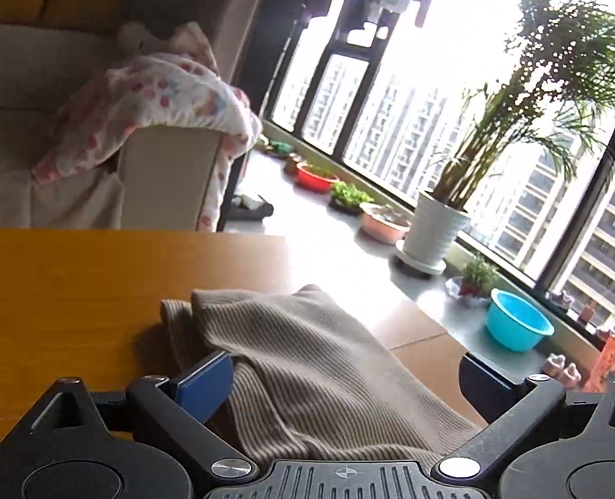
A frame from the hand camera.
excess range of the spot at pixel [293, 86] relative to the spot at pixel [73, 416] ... 3.72 m.
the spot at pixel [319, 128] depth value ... 3.53 m.
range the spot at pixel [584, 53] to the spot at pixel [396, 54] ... 1.57 m.
